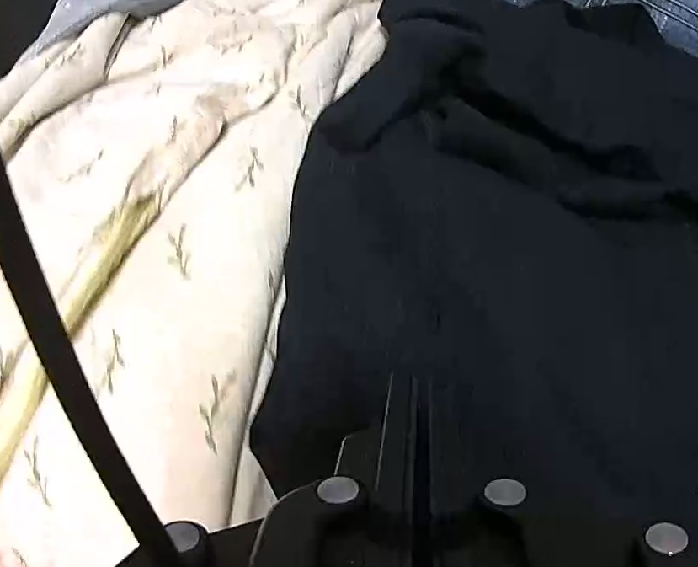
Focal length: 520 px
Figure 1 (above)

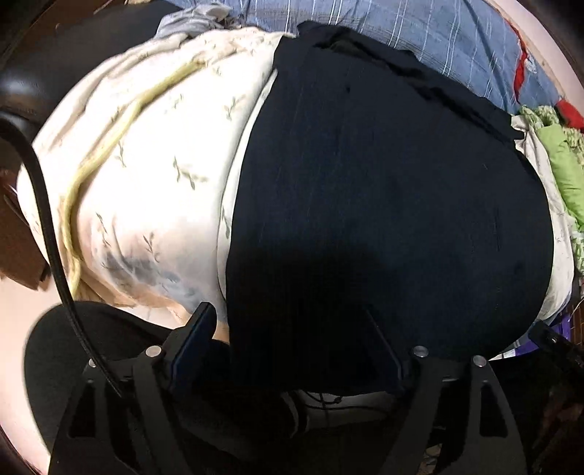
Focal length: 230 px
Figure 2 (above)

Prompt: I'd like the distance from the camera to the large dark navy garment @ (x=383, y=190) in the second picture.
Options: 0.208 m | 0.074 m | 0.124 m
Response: 0.124 m

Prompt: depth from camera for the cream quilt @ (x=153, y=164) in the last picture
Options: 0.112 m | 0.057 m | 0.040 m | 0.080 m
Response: 0.112 m

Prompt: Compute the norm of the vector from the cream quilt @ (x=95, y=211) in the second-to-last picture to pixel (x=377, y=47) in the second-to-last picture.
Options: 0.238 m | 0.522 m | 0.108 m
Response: 0.238 m

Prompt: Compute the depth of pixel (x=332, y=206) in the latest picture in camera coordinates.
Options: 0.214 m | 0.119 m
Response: 0.119 m

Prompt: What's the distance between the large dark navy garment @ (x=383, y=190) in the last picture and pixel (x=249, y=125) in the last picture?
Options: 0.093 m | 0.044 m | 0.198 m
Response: 0.093 m

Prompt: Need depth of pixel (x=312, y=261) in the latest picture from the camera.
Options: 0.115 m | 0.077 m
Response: 0.115 m

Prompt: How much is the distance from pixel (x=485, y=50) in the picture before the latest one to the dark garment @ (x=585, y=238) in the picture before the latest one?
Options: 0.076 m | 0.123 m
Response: 0.123 m

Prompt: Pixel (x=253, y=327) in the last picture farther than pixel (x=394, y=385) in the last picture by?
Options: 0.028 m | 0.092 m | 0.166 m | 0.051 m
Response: 0.051 m

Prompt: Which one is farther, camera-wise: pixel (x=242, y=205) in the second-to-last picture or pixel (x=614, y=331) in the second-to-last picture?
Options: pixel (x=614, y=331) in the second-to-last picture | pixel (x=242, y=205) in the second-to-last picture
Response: pixel (x=242, y=205) in the second-to-last picture

